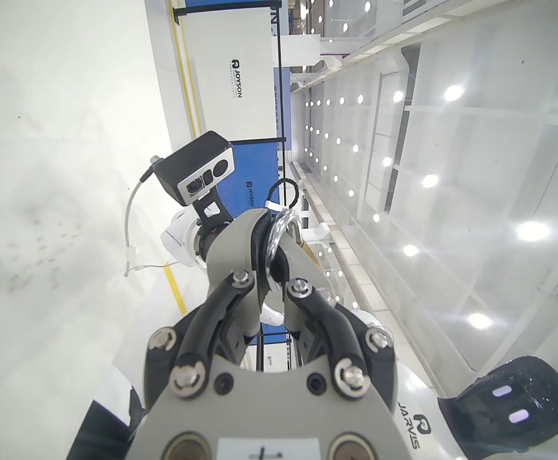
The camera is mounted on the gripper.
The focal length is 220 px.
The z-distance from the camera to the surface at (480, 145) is 3.273 meters.
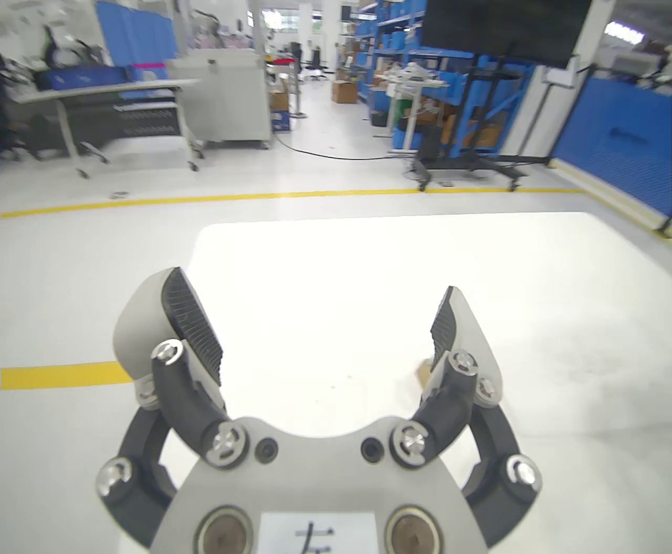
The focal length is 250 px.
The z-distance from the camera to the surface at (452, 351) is 0.085 meters.
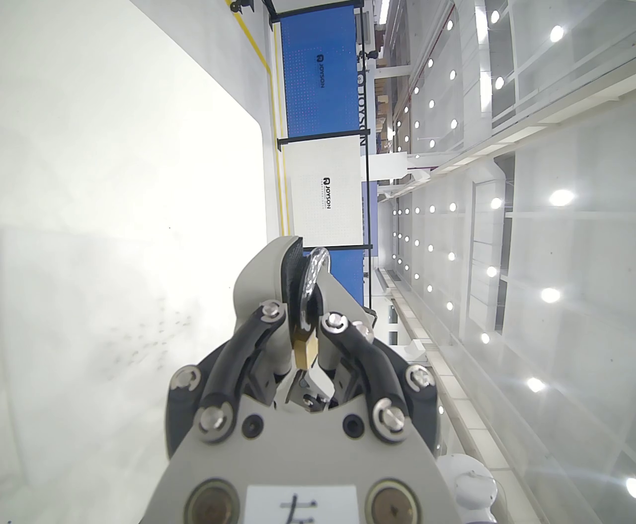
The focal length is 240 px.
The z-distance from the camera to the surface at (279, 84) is 2.678 meters.
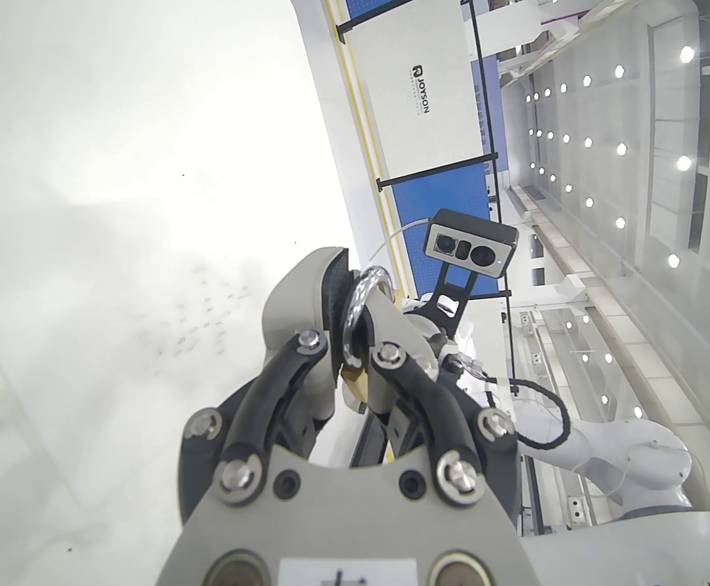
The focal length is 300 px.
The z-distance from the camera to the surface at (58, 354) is 0.182 meters.
